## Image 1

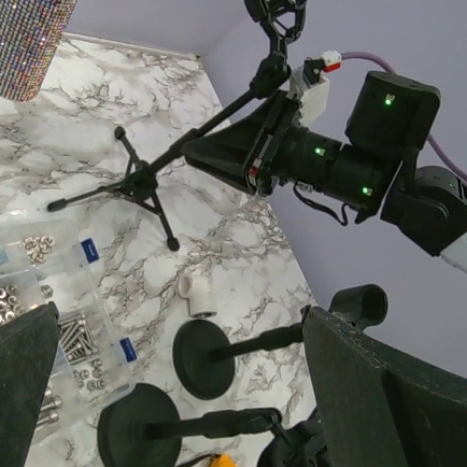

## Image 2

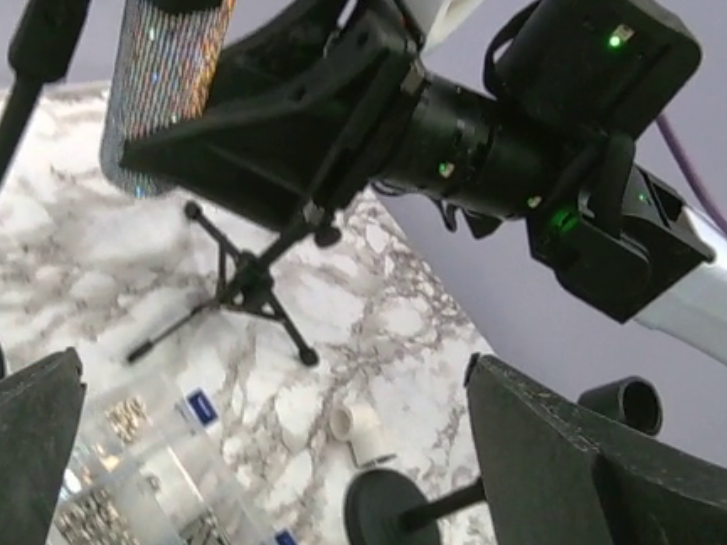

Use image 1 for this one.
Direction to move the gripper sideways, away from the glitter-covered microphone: right.
